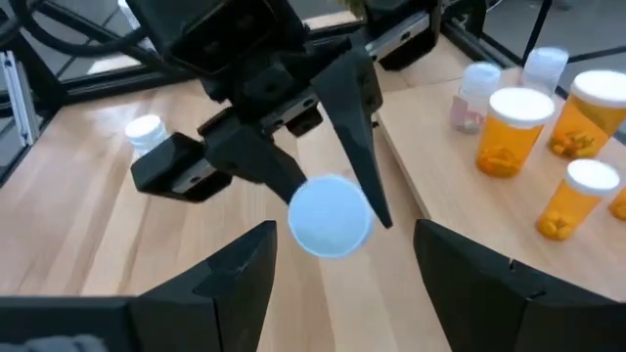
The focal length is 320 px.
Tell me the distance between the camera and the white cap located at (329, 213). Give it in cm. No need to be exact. approximately 10cm
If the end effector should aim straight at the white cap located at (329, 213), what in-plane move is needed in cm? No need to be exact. 1cm to the left; 1cm up
